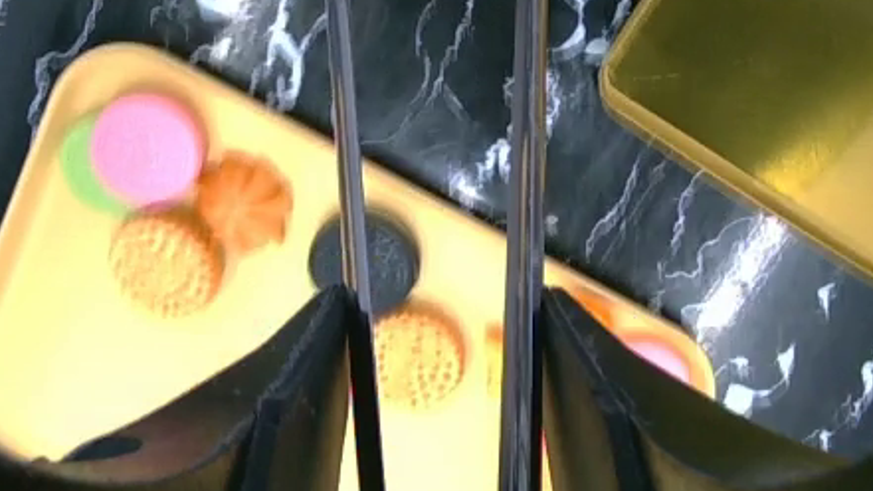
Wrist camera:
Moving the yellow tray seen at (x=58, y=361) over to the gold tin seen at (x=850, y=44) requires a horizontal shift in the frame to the right.
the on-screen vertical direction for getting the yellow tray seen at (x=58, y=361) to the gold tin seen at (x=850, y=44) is up
